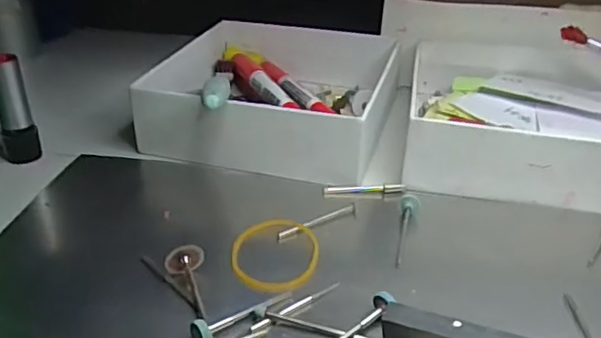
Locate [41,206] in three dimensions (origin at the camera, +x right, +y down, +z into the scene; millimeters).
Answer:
(-131, 19, 297)

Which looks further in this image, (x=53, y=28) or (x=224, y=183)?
(x=53, y=28)

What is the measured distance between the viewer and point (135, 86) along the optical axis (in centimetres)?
31.9

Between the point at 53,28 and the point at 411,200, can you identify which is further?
the point at 53,28

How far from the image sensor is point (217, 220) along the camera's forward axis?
332mm

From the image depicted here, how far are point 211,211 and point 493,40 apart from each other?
222 mm

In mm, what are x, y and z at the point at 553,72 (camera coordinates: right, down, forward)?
(168, -64, 392)

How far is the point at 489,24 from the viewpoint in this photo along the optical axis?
0.397 m

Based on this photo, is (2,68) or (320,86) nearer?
(2,68)

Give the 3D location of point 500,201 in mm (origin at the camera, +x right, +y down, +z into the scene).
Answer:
(103, 17, 304)

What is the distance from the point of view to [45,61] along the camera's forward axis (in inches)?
18.15

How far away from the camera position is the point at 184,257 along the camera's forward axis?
243 millimetres

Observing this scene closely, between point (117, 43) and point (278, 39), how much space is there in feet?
0.539

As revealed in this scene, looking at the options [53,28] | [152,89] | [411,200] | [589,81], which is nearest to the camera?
[411,200]

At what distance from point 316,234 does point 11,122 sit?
181 millimetres

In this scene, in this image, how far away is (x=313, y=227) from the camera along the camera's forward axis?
27.3 cm

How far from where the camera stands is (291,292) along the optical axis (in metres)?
0.237

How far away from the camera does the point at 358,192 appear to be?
1.010 feet

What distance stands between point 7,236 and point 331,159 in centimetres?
16.1

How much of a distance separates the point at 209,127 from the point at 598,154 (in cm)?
19.7

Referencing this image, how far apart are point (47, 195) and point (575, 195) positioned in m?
0.267

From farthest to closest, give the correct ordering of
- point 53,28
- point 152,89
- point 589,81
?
point 53,28, point 589,81, point 152,89

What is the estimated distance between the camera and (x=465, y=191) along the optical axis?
307 millimetres
